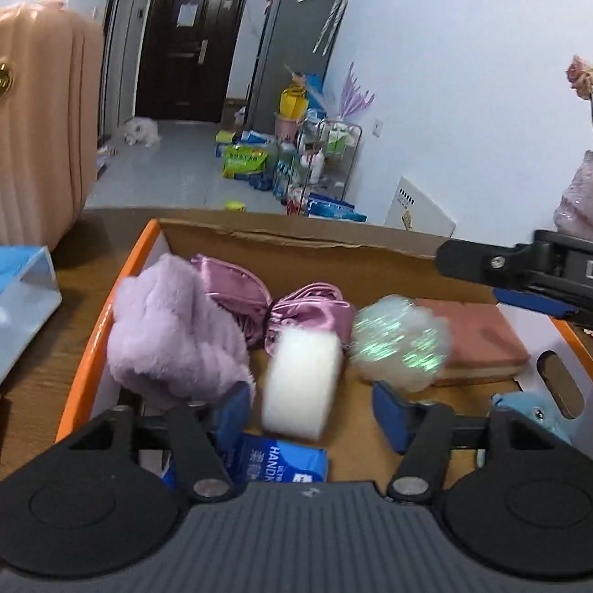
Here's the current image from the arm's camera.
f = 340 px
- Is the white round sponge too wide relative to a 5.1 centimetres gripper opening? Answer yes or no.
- no
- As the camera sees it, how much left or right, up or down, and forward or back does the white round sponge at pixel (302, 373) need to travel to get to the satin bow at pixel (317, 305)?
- right by 0.8 centimetres, up by 3.2 centimetres and forward by 6.3 centimetres
